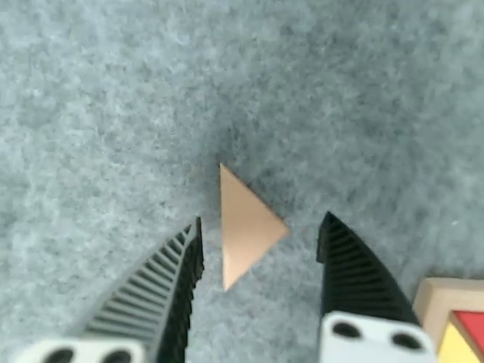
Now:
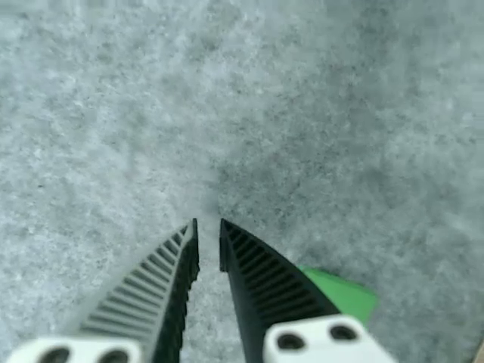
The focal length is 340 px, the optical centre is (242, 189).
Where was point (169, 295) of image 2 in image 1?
on the gripper
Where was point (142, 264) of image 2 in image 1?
on the gripper
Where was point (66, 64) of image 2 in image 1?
out of view
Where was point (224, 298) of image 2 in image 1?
out of view
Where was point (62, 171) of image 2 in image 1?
out of view
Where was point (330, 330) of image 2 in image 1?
on the gripper
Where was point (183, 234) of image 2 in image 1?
on the gripper
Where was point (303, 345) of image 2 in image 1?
on the gripper
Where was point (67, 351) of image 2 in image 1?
on the gripper
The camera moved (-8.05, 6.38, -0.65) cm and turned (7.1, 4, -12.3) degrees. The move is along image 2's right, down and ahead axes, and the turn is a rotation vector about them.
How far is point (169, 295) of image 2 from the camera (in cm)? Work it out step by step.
In image 1: it moves with the camera, so can't triangulate
Depth ≈ 9.0 cm
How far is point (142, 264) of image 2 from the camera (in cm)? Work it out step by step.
In image 1: it moves with the camera, so can't triangulate
Depth ≈ 10.1 cm
